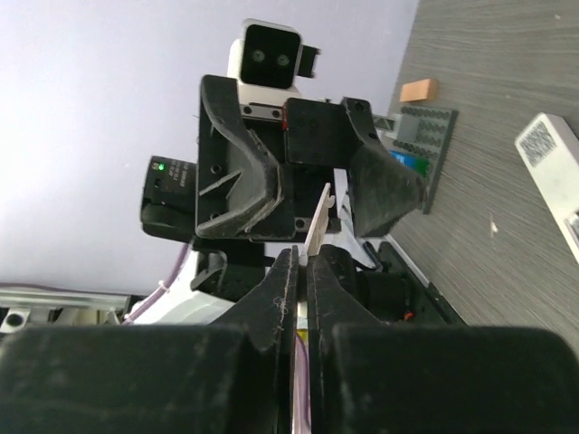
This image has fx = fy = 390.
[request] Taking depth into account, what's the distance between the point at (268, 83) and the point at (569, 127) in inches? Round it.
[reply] About 9 in.
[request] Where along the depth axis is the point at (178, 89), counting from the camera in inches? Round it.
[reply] About 25 in.
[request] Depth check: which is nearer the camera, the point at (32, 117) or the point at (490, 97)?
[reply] The point at (490, 97).
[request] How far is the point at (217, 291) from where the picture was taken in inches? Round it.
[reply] About 15 in.
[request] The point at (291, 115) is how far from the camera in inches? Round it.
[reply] About 10 in.
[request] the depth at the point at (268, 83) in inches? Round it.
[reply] About 11 in.
